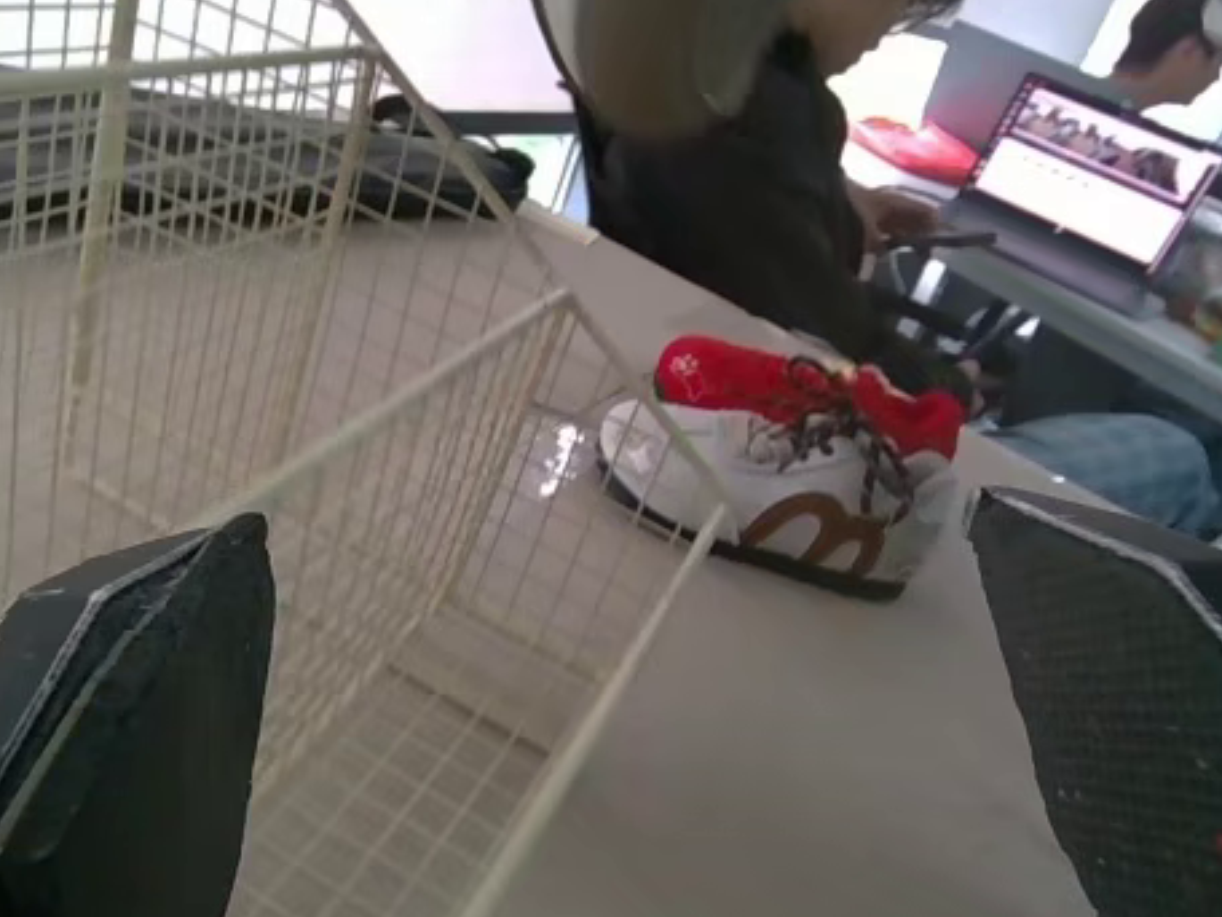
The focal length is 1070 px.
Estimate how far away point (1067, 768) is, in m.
0.09
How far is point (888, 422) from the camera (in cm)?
50.5
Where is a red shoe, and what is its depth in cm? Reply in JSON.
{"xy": [714, 374], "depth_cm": 53.7}
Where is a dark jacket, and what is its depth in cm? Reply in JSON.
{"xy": [743, 210], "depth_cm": 91.4}
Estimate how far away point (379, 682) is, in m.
0.34
